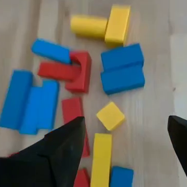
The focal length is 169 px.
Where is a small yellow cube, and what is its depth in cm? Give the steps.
Location: (110, 115)
Edge pixels: (103, 107), (118, 125)
Apparent size = √((118 - 103)² + (125 - 107)²) = 23 px
Physical size ≈ 3.2 cm
Distance = focal length × physical size / apparent size = 169 × 3.2 / 23 = 23.5 cm
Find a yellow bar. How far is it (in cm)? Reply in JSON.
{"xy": [101, 151], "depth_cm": 23.6}
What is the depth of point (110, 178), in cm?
23.3
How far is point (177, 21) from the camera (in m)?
0.279
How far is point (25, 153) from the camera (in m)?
0.059
